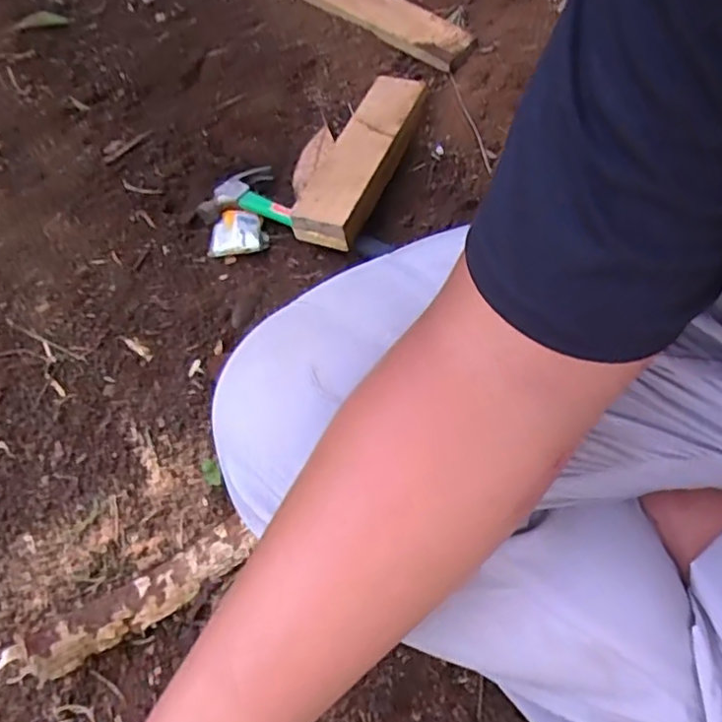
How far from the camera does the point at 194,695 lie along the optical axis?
28.1 cm

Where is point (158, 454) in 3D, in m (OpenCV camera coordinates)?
(-0.178, 0.082, 0.593)

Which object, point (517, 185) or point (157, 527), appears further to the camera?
point (157, 527)

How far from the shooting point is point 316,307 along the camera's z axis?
40.4 centimetres

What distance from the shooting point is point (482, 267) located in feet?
0.93

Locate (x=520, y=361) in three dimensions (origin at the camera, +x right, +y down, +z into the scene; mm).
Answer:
(71, 0, 283)

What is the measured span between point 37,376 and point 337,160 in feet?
1.20

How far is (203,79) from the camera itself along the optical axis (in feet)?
2.76

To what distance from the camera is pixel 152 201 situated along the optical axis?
2.458ft

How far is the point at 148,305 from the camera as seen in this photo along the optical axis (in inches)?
26.78

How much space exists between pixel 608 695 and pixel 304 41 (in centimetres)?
79.5

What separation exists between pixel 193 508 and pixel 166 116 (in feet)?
1.63

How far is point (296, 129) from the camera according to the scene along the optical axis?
2.572 ft

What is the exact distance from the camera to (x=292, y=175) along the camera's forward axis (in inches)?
30.41

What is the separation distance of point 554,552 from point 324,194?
1.420 feet

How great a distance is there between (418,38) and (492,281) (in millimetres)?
652

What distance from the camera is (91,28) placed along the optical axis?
91.3cm

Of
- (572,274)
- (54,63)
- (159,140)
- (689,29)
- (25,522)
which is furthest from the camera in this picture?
(54,63)

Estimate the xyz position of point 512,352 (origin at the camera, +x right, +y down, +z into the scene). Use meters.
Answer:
(0.067, -0.004, 0.281)

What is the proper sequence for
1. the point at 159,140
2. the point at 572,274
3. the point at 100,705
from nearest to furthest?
the point at 572,274 < the point at 100,705 < the point at 159,140

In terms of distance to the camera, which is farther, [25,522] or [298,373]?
[25,522]

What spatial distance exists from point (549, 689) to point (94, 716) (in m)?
0.32
